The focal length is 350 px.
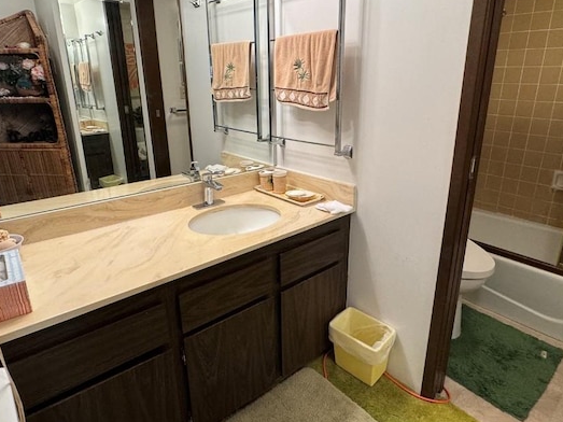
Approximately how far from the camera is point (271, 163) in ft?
6.32

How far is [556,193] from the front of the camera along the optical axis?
2.40m

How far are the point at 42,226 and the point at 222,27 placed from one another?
3.78 ft

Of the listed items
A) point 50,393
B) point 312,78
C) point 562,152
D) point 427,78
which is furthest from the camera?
point 562,152

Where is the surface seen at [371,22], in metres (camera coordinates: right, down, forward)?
(0.35, -0.73, 1.32)

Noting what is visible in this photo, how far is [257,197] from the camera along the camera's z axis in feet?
5.86

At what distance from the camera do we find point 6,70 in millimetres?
1166

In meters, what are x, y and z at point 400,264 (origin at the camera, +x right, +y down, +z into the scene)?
(0.51, 0.23, 1.51)

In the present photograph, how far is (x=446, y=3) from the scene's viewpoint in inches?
43.7

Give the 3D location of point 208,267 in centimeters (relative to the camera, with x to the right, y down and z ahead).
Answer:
(-24, 18, 118)

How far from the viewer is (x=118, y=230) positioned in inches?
55.5

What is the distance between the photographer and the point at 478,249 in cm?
203

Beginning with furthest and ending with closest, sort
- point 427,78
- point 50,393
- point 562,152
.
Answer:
point 562,152 > point 427,78 > point 50,393

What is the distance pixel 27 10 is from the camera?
1124mm

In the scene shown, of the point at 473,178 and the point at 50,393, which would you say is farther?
the point at 473,178

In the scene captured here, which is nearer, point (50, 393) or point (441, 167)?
point (50, 393)

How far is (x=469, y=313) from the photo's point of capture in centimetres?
215

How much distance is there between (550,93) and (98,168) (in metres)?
2.75

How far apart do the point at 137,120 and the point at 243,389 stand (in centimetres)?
119

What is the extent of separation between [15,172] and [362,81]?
1.32 m

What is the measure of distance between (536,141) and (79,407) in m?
2.92

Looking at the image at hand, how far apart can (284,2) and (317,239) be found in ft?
3.62
